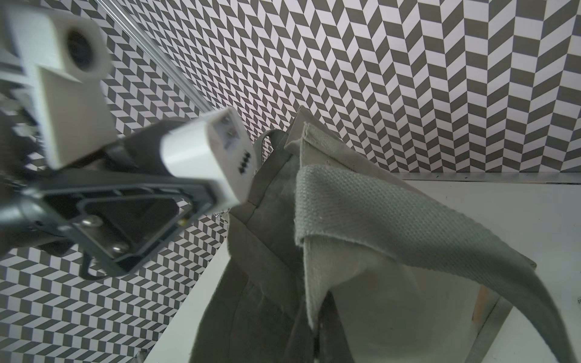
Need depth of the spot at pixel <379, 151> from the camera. 497 mm
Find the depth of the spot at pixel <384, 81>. 371 mm
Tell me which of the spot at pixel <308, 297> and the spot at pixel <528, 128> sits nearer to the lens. the spot at pixel <308, 297>
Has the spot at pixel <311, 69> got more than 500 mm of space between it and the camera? nope
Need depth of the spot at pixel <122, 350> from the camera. 673 mm
